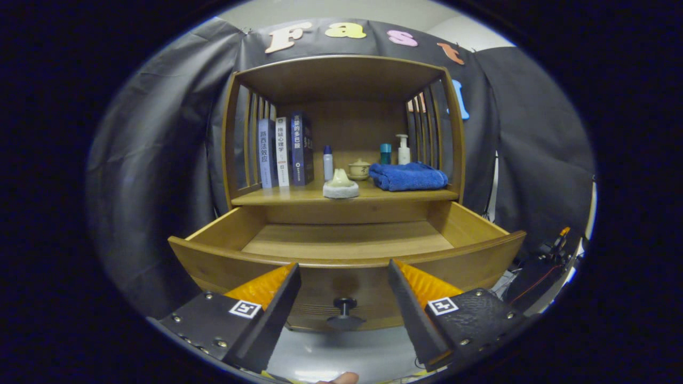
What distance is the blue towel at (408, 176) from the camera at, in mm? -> 377 millimetres.
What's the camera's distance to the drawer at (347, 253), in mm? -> 355 millimetres.
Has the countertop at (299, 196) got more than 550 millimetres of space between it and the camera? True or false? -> False.
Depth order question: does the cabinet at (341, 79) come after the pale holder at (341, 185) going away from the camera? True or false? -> True.
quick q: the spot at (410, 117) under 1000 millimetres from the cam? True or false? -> True.
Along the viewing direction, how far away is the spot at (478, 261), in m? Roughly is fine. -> 0.15 metres.
